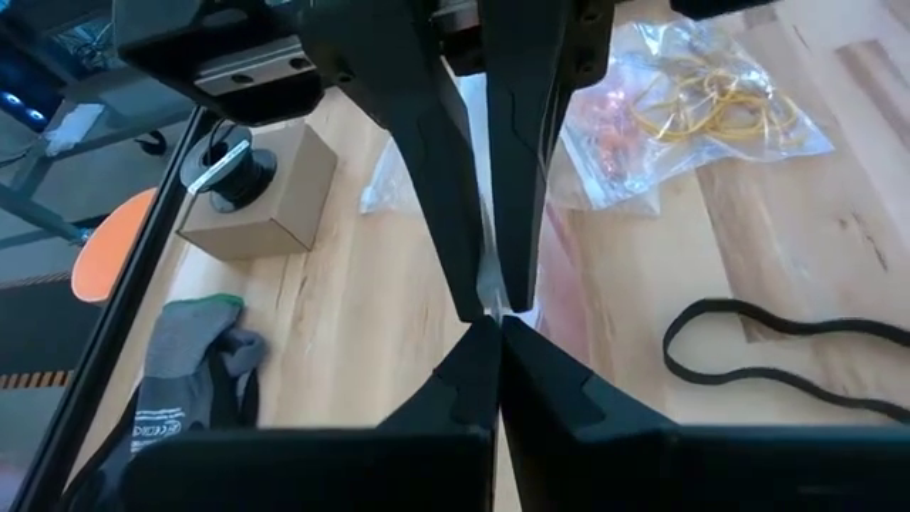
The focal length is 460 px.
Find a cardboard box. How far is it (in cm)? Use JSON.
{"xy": [266, 229], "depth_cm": 37.1}
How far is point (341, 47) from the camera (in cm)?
10.6
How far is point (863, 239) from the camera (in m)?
0.25
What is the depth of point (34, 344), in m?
1.82
